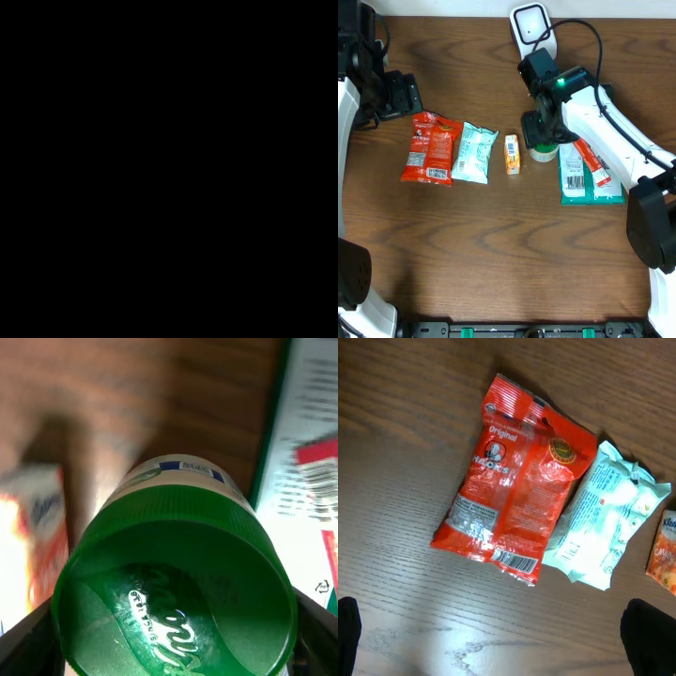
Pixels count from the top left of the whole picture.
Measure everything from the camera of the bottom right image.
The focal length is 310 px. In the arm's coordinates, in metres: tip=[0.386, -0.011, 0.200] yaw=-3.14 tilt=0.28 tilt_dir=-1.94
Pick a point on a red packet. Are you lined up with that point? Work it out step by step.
Red packet: pixel (514, 479)
Going straight down, the gripper lands at: (466, 506)
Error right in the image ≈ 0.042 m
Error up in the image ≈ 0.025 m
Image right, in the arm's axes = (cos(yaw), sin(yaw)) = (cos(-3.14), sin(-3.14)) = (-1.000, -0.002)
Image up, in the arm's axes = (-sin(yaw), cos(yaw)) = (0.002, -1.000)
Move = error right * image right + error up * image up = 0.042 * (-1.000, -0.002) + 0.025 * (0.002, -1.000) = (-0.042, -0.025) m
Target = tip + move = (0.386, -0.011) + (-0.042, -0.025) = (0.344, -0.036) m
Length of the move = sqrt((-0.042)^2 + (-0.025)^2) = 0.049 m
Lined up (within 0.02 m)? 0.049 >= 0.02, so no
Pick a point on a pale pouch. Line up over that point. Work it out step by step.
Pale pouch: pixel (604, 516)
Going straight down, the gripper lands at: (466, 506)
Error right in the image ≈ 0.129 m
Error up in the image ≈ -0.011 m
Image right, in the arm's axes = (cos(yaw), sin(yaw)) = (cos(-3.14), sin(-3.14)) = (-1.000, -0.002)
Image up, in the arm's axes = (-sin(yaw), cos(yaw)) = (0.002, -1.000)
Move = error right * image right + error up * image up = 0.129 * (-1.000, -0.002) + (-0.011) * (0.002, -1.000) = (-0.129, 0.011) m
Target = tip + move = (0.386, -0.011) + (-0.129, 0.011) = (0.257, 0.000) m
Length of the move = sqrt((-0.129)^2 + 0.011^2) = 0.129 m
Lined up to begin with (within 0.02 m)? 0.129 >= 0.02, so no
